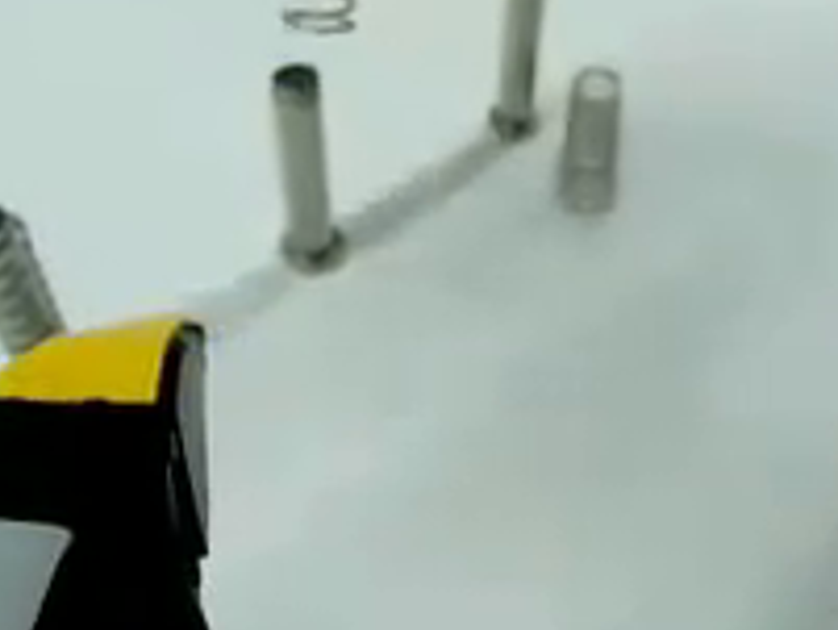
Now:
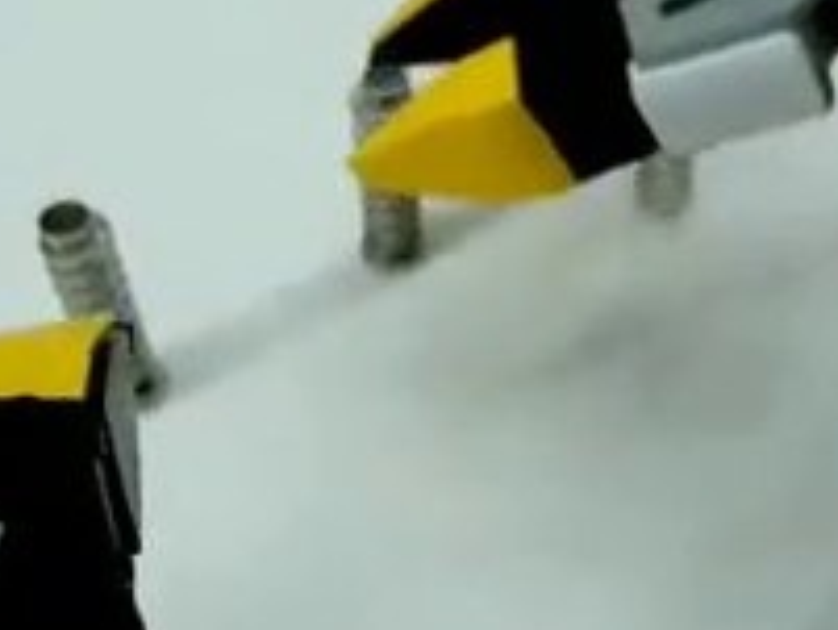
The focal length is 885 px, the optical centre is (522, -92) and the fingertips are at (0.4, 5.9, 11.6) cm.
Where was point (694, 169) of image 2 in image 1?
[618, 167]
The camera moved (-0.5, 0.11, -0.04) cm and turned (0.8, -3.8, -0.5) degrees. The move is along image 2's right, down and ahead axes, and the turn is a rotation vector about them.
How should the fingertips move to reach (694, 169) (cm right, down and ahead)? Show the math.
Match in image 1: (618, 167)
Lens distortion: too large to triangulate
Estimated depth ≈ 25.7 cm
Right of the camera ≈ 5.2 cm
Down from the camera ≈ 7.9 cm
Offset = (right, down, depth) − fingertips = (5.2, 7.9, 25.7) − (0.4, 5.9, 11.6) = (4.8, 2.0, 14.1) cm
Is that point where the fingertips would close? no
